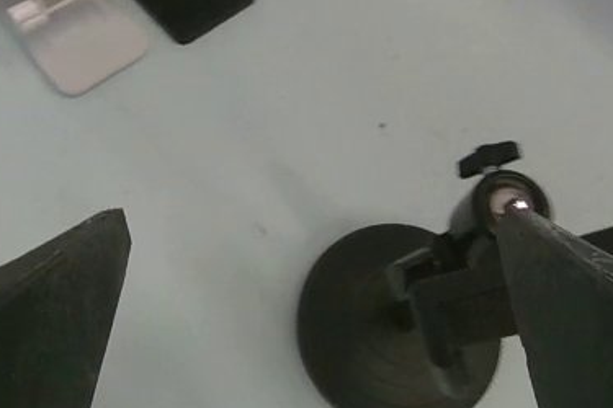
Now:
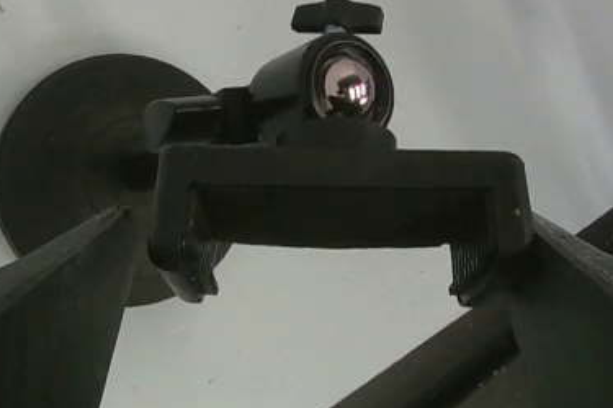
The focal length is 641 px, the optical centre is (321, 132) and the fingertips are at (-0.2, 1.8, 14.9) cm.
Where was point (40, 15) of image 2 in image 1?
[291, 225]
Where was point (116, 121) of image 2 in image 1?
[372, 281]
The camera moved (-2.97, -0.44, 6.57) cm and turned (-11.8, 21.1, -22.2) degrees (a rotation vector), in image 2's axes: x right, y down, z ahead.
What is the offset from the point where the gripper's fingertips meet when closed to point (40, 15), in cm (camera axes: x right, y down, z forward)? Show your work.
Same point in image 1: (291, 225)
Lens distortion: small, but the point shifts too little to triangulate reliably
Estimated depth ≈ 28.1 cm
Right of the camera = (x − centre x) × depth / focal length = (40 − 321) × 28.1 / 641 = -12.3 cm
Down from the camera = (y − centre y) × depth / focal length = (15 − 132) × 28.1 / 641 = -5.1 cm
From the fingertips = (right, down, depth) − fingertips = (-12.3, -5.1, 28.1) − (-0.2, 1.8, 14.9) = (-12.1, -6.9, 13.2) cm
Between the fingers? no
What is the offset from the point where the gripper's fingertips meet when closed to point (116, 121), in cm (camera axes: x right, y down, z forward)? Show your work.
Same point in image 1: (372, 281)
Lens distortion: small, but the point shifts too little to triangulate reliably
Estimated depth ≈ 28.5 cm
Right of the camera = (x − centre x) × depth / focal length = (116 − 321) × 28.5 / 641 = -9.1 cm
Down from the camera = (y − centre y) × depth / focal length = (121 − 132) × 28.5 / 641 = -0.5 cm
From the fingertips = (right, down, depth) − fingertips = (-9.1, -0.5, 28.5) − (-0.2, 1.8, 14.9) = (-8.9, -2.3, 13.6) cm
Between the fingers? no
